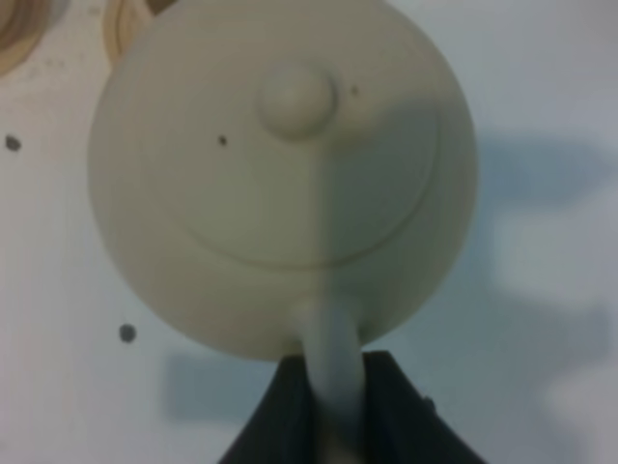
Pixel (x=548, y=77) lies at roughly 273 mm from the camera.
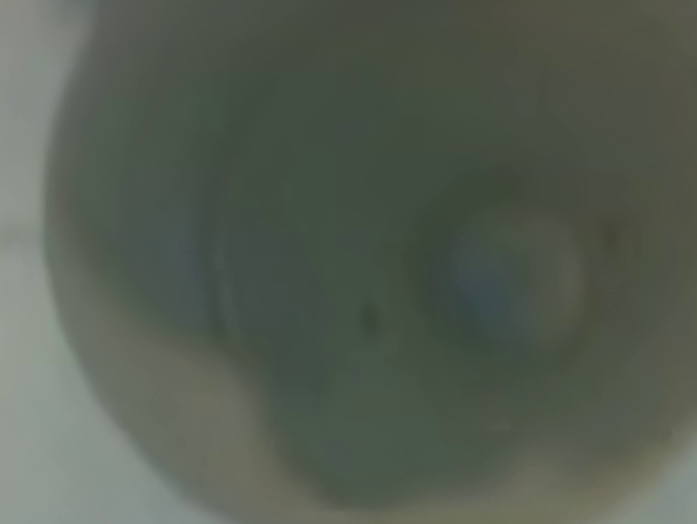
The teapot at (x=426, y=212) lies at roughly 163 mm from the camera.
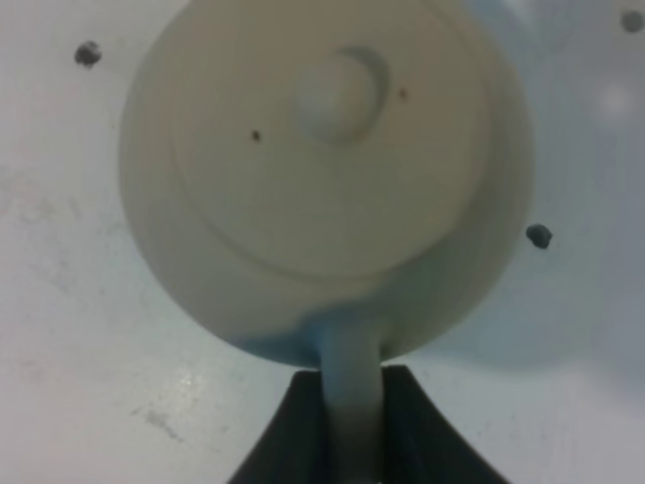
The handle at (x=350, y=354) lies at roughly 109 mm from the camera.
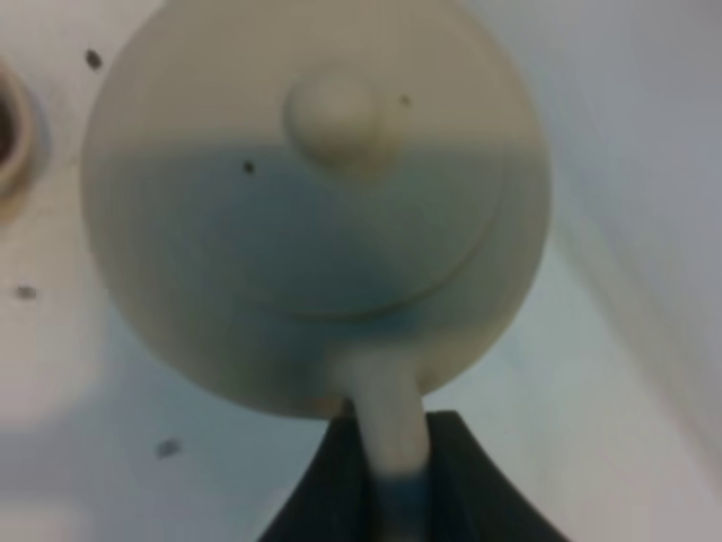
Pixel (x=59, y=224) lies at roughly 266 mm from the camera.
